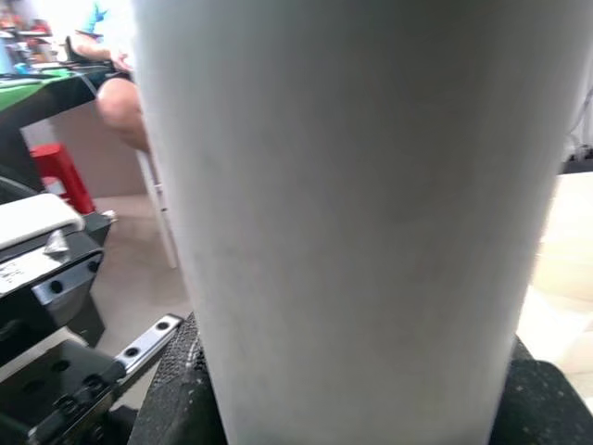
<question>depth of the leg at pixel <353, 186>
Report lengths in centimetres.</question>
<answer>~4.3cm.</answer>
<question>dist the spot at <302, 184> to the leg at pixel <353, 186> (centimetres)?</question>
<answer>~0.6cm.</answer>
<question>Which object lies further away from the lens, the spot at <157, 377> or the spot at <348, 146>?</question>
<answer>The spot at <157, 377>.</answer>
<question>How much distance separates the camera from the spot at <385, 235> (centimetres)?</question>
<answer>~4.5cm.</answer>
<question>More than 6cm between the camera and the spot at <428, 115>? (yes/no)</question>
<answer>No.</answer>
<question>What is the distance between the camera and the spot at <258, 256> (centimetres)?</question>
<answer>~4.9cm.</answer>
<question>Less than 9.6cm from the camera: is that where the spot at <218, 39> is? (yes/no)</question>
<answer>Yes.</answer>
<question>How far off is the spot at <218, 39> from the spot at <385, 235> (centimetres)?</question>
<answer>~2.9cm.</answer>
